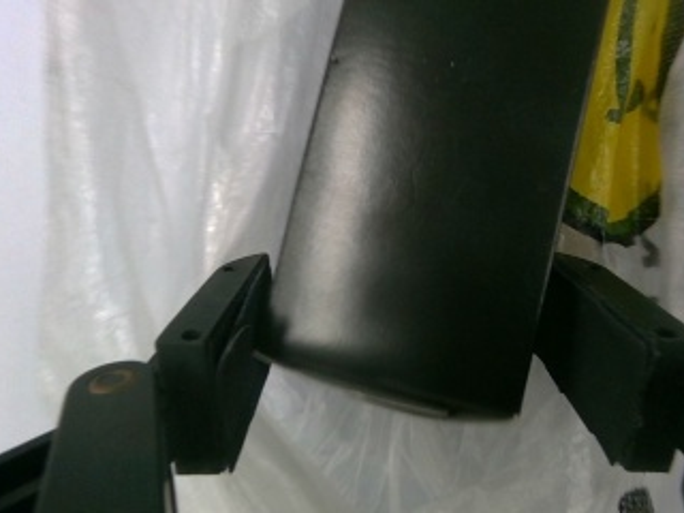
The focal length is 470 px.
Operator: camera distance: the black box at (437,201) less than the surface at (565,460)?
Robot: Yes.
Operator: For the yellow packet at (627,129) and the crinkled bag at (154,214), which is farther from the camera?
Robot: The farther one is the crinkled bag.
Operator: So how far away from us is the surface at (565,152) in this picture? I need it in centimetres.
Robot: Its depth is about 7.9 cm.
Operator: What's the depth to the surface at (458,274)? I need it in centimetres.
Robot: The depth is 7.9 cm.
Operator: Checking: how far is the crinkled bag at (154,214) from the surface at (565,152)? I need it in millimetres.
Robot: Close to 121 mm.
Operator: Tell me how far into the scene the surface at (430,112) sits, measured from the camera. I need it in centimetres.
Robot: Depth: 8.2 cm.
